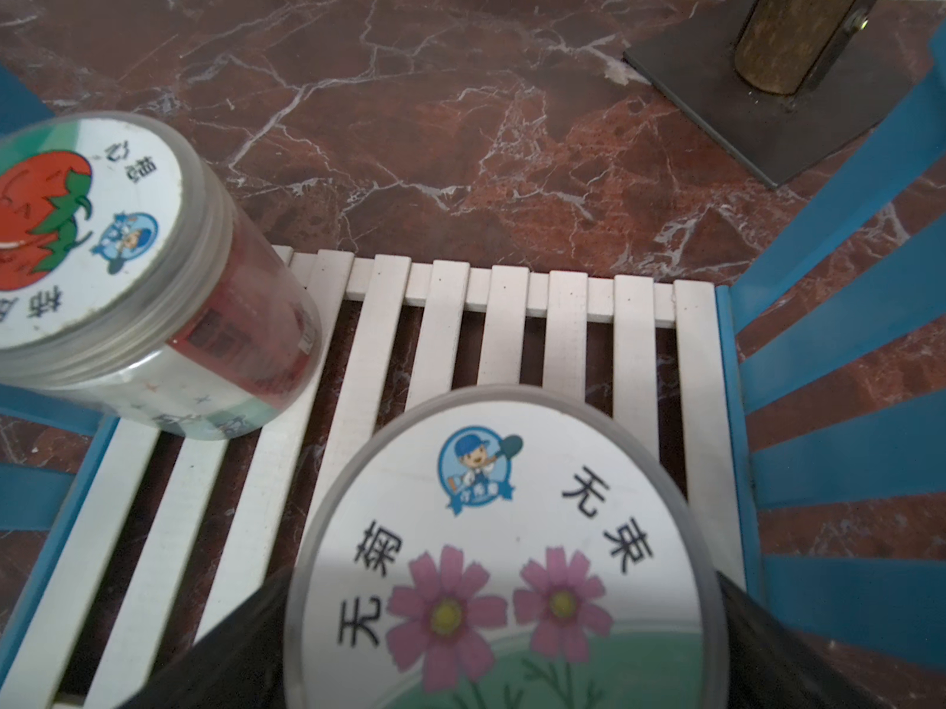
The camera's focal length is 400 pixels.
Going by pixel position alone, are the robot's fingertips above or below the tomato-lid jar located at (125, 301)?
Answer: Below.
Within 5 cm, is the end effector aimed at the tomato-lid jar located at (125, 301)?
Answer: No.
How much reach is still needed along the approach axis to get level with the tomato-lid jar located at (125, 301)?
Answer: Roughly 34 mm.
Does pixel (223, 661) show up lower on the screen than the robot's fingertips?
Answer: Yes.
